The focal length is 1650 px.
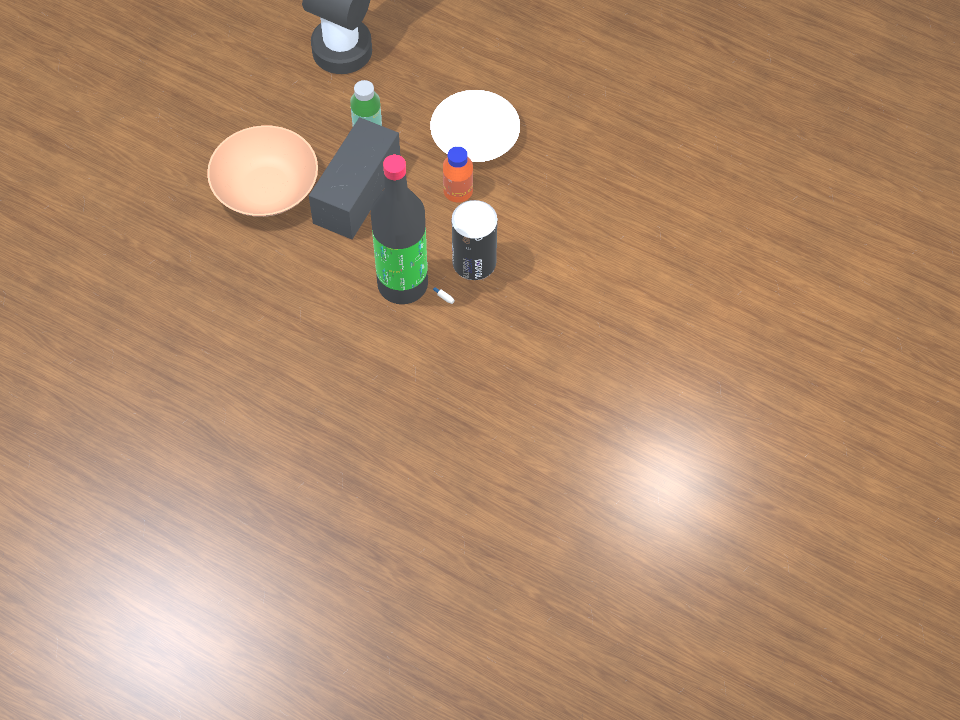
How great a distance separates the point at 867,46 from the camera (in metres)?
2.689

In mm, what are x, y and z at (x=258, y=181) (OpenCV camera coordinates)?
(-343, -276, 2548)

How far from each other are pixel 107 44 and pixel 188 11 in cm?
14.4

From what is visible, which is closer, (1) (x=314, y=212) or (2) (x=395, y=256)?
(2) (x=395, y=256)

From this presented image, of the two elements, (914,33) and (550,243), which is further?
(914,33)

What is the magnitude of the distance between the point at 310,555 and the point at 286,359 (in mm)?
311

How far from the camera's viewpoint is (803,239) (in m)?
2.505

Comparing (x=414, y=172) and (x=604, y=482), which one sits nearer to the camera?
(x=604, y=482)

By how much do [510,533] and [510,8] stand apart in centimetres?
94.0

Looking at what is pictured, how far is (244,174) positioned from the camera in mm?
2554

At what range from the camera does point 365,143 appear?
8.188ft

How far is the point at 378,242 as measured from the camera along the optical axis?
7.619ft

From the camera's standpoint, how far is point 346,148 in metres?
2.491

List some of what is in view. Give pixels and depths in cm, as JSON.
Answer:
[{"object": "bottle", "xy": [365, 103], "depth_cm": 251.9}, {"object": "bowl", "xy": [262, 170], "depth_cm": 255.8}]

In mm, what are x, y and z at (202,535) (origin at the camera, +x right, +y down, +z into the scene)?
(-382, 241, 2264)

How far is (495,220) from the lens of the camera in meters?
2.375

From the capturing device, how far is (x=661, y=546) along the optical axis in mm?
2259

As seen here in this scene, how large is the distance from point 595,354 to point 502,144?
39.4 cm
